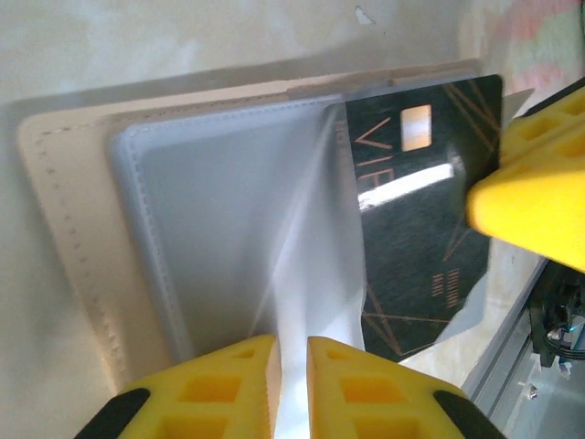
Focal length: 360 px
Question: How much should the claw move across and up or down to aim at the black card located at <411, 228>?
Answer: 1.4 in right, 0.9 in up

Question: Determine the axial distance between the fingertips and the black card located at <411, 228>.
Answer: 1.0 in

